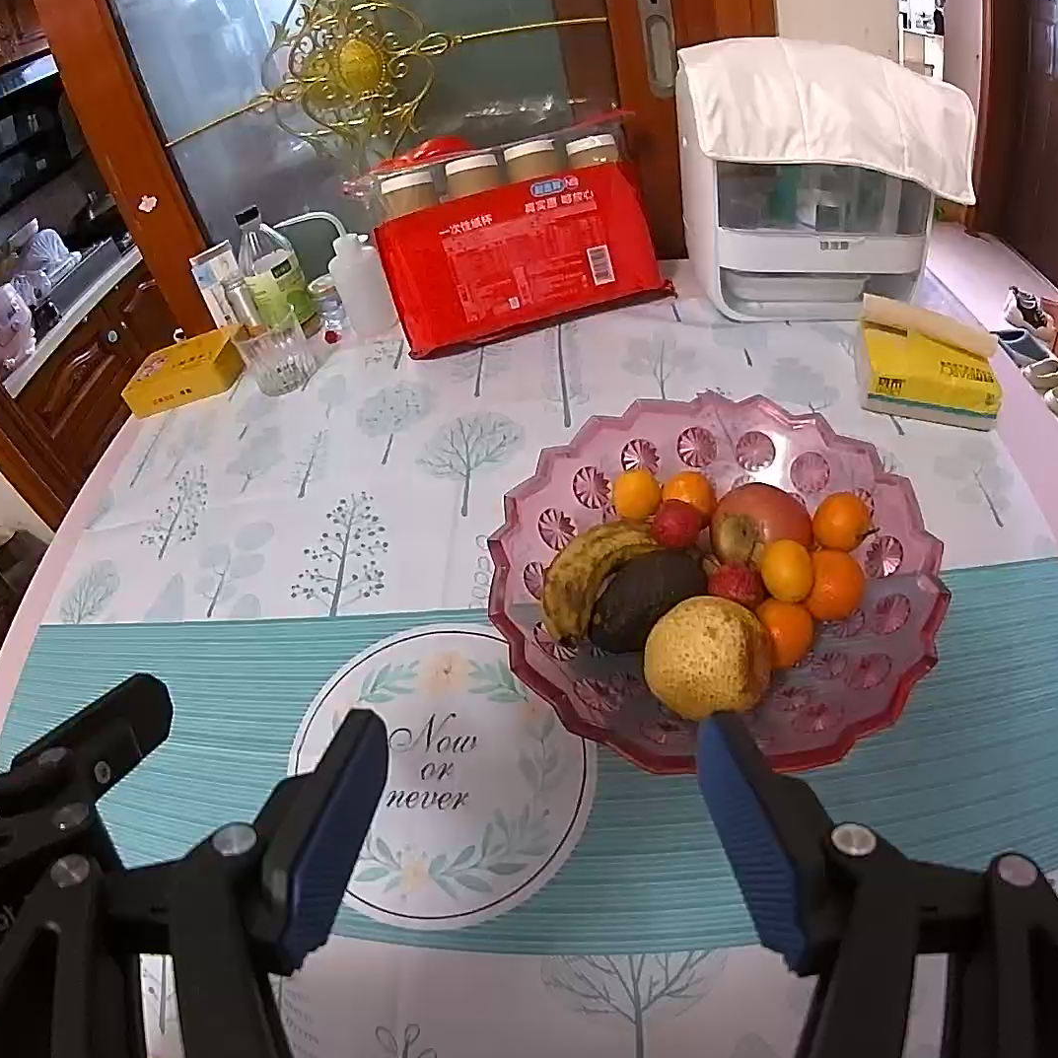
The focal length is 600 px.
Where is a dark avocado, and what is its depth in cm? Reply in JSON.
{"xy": [644, 599], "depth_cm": 34.2}
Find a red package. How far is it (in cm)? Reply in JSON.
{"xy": [526, 263], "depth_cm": 56.8}
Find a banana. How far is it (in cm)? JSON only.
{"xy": [590, 569], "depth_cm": 35.4}
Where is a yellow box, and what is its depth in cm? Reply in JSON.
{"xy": [185, 372], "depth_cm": 66.4}
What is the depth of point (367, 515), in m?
0.499
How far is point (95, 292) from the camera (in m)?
1.263
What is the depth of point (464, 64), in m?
0.532
